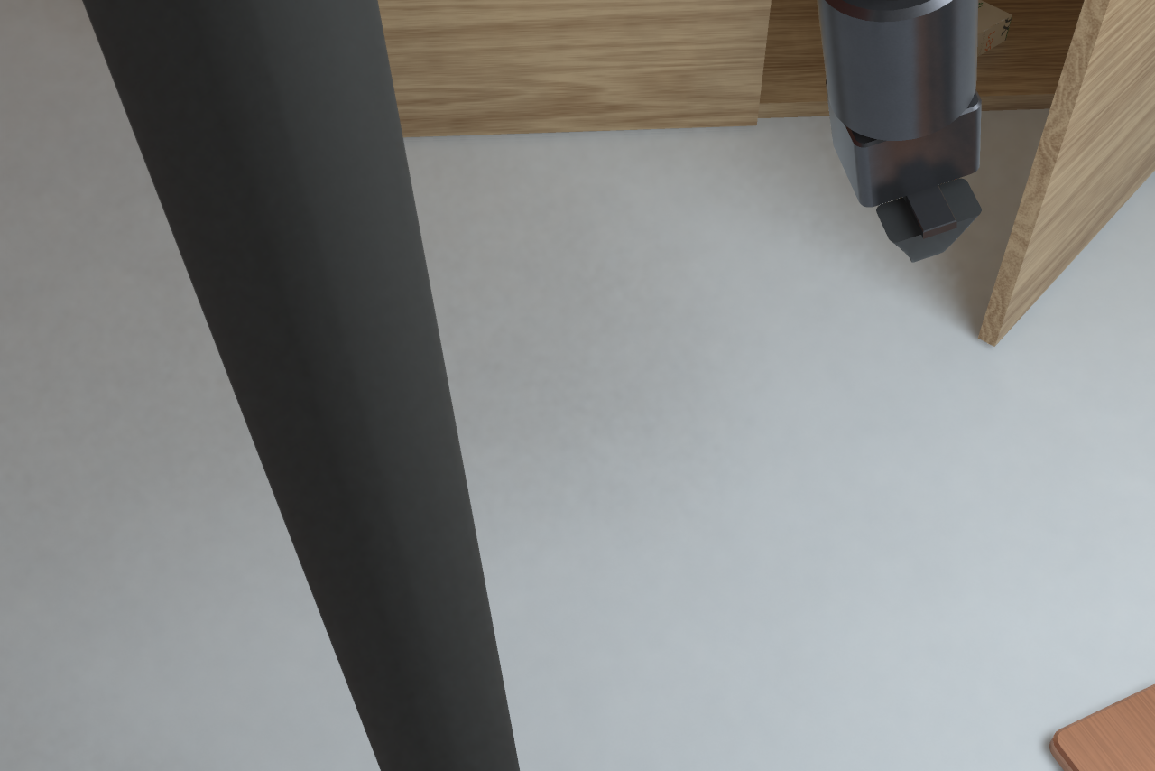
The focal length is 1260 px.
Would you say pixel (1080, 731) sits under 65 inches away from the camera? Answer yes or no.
yes
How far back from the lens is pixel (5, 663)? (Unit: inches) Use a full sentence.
Along the camera's viewing axis, pixel (5, 663) is 29.9 inches out.
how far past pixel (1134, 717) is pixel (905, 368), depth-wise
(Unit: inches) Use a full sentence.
Pixel (905, 368) is more remote from the camera than pixel (1134, 717) by 8.1 inches.
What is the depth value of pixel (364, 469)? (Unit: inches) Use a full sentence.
In camera coordinates, pixel (364, 469) has a depth of 11.0 inches.
